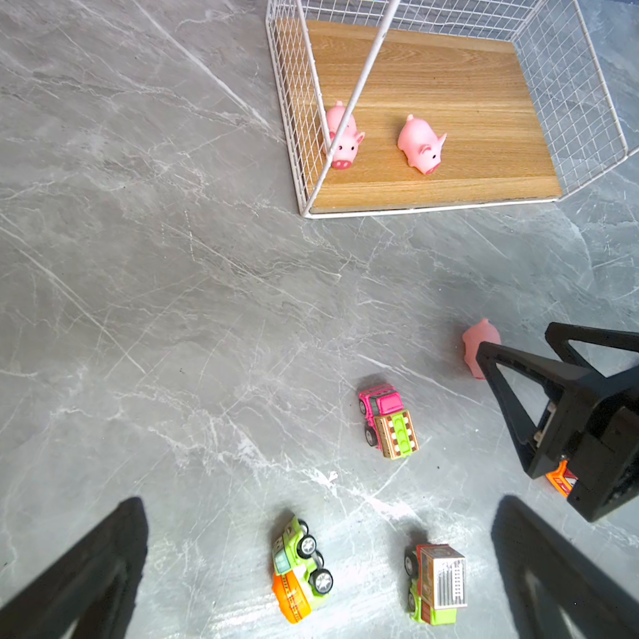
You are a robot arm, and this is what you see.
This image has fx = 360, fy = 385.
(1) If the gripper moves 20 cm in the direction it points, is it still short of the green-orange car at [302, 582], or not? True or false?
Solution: false
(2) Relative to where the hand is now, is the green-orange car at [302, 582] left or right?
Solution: left
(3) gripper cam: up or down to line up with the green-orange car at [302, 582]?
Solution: down
